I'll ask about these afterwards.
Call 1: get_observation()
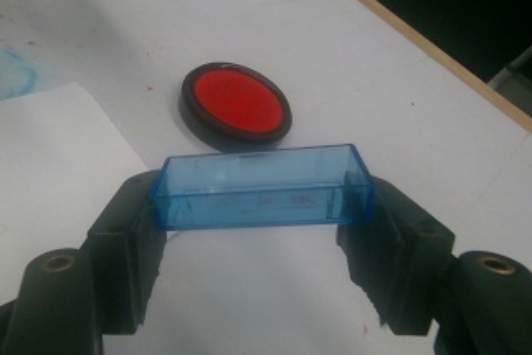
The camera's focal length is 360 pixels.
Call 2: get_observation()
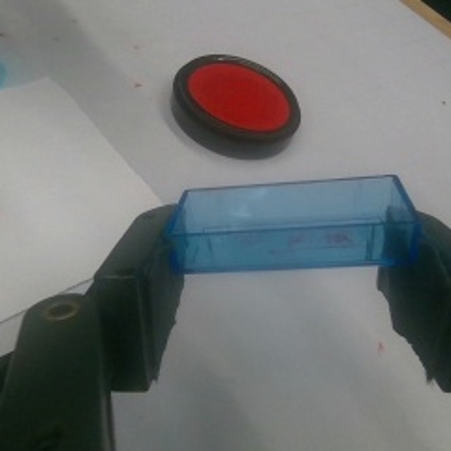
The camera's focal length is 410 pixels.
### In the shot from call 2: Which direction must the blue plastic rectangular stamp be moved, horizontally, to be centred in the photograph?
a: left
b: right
a: left

